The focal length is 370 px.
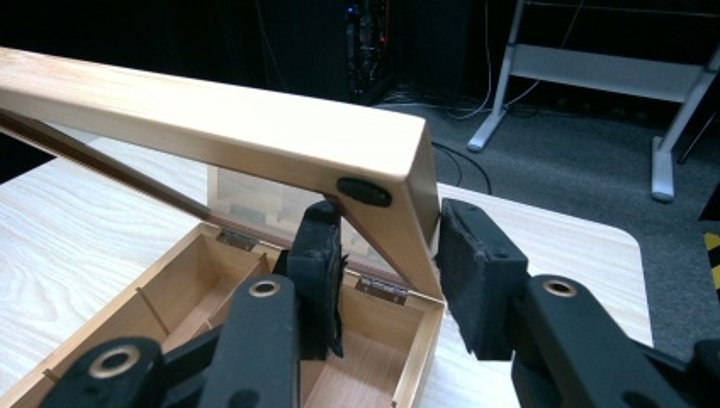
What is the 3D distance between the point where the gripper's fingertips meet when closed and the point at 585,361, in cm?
6.7

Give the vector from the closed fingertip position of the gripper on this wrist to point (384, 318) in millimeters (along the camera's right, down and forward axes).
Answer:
(11, 84, 177)

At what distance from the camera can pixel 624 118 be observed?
209.2 centimetres

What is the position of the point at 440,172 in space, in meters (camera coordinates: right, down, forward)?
(0.373, -0.142, 1.695)

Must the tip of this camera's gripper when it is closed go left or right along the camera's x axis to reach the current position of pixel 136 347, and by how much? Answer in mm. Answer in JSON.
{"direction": "left", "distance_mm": 43}

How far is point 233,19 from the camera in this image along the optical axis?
1.555 m

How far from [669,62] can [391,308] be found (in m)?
2.036

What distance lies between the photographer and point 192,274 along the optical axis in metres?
0.326

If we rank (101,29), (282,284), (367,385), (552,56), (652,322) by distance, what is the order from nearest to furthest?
(282,284), (367,385), (652,322), (101,29), (552,56)

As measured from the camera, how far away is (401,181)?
7.0 cm

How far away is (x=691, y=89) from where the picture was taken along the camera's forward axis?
1.577m

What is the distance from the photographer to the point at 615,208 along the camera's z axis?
1.486 m

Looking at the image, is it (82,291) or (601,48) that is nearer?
(82,291)

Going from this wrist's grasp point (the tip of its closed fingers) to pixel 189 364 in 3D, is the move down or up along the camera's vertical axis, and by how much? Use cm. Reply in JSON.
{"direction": "down", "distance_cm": 2.1}

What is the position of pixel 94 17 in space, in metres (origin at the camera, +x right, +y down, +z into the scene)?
(-0.932, -0.653, 1.287)

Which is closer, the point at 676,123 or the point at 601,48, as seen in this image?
the point at 676,123

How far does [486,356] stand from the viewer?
3.10 inches

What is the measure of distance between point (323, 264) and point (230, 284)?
32.1 centimetres

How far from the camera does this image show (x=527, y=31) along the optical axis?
6.163 feet

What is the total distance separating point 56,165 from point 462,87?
2183 mm

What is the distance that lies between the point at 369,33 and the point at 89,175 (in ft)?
6.020

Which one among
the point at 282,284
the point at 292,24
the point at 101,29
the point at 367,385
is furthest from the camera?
the point at 292,24

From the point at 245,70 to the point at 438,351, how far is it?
5.493 ft

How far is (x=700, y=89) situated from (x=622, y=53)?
1.154ft

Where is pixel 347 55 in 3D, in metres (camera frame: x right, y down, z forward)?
(-0.057, -0.695, 1.728)

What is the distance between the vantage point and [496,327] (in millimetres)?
76

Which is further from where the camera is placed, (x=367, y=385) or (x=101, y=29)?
(x=101, y=29)
